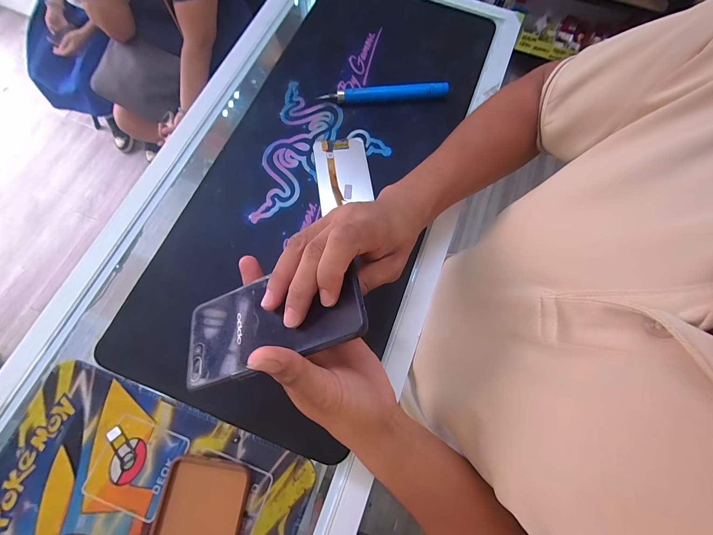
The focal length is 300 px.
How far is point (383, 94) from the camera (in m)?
0.431
